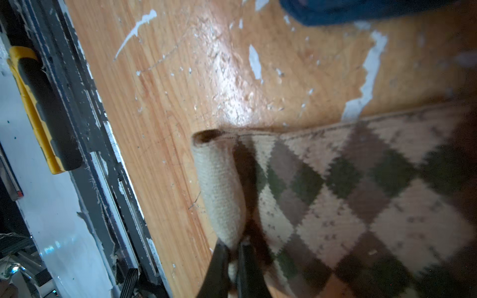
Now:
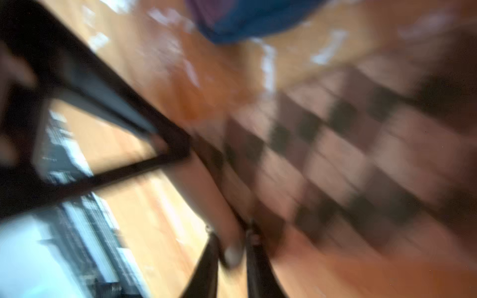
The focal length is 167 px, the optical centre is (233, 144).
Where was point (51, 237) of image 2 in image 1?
[81, 212]
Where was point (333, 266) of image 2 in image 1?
out of view
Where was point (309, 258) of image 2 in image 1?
out of view
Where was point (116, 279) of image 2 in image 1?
[137, 266]
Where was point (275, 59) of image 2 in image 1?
[380, 55]
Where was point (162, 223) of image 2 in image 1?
[191, 227]
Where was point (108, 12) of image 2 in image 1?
out of view
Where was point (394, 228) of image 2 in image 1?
out of view
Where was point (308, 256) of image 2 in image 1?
out of view
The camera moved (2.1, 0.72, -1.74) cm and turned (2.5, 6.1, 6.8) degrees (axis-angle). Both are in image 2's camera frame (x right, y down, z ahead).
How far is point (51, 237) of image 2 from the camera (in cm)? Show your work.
Match in image 1: (81, 212)
Lens distortion: small, but non-square pixels can throw off triangulation
Depth by eye ≈ 21.4 cm
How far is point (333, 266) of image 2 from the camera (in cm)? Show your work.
Match in image 1: out of view, so can't triangulate
Depth by eye ≈ 9.8 cm
